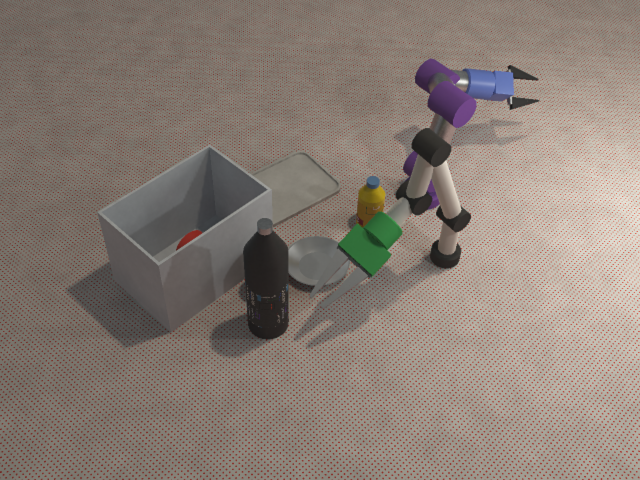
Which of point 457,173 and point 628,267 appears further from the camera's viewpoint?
point 457,173

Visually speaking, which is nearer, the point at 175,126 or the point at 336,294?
the point at 336,294

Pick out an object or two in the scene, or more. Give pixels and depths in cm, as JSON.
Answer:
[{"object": "bottle", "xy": [369, 200], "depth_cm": 188.5}]

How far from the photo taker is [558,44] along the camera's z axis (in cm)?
249.9

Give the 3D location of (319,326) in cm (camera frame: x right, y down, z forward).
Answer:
(-0.1, 18.6, 176.8)

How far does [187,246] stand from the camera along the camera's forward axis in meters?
1.620

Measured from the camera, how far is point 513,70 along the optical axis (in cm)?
208.4

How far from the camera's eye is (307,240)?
6.258 ft

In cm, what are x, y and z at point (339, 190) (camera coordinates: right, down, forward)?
(4.8, -12.3, 204.2)

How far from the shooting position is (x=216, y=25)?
99.27 inches

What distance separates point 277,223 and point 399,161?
386mm

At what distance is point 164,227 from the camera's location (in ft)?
6.092

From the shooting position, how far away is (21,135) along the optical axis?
7.082ft

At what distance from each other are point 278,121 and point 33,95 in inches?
27.00

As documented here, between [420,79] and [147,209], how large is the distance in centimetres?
73.6

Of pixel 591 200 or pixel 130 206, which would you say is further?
pixel 591 200

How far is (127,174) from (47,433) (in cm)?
72.7

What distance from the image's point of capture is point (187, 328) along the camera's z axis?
1.756 meters
